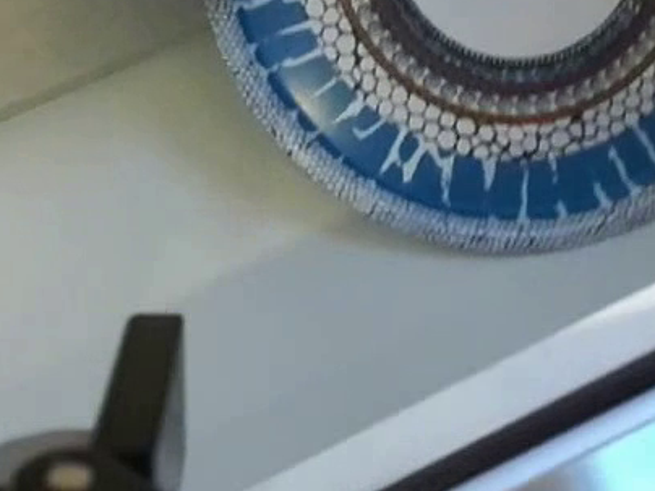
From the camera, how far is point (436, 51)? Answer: 786 mm
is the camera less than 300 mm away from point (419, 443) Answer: nope
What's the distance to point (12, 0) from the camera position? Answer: 854 mm
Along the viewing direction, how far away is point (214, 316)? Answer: 781 mm
